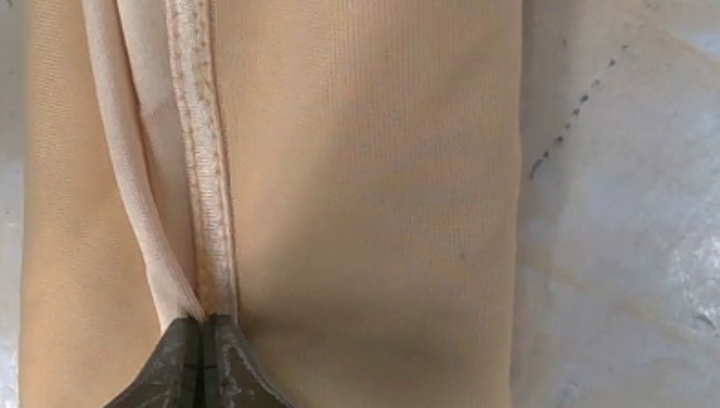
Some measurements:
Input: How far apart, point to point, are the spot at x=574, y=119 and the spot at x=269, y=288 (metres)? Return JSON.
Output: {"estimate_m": 0.057}
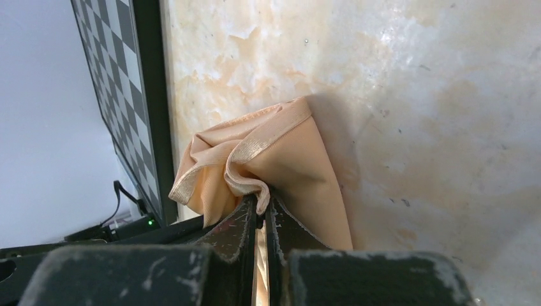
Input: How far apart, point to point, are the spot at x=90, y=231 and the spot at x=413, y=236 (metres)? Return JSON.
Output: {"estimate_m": 0.453}
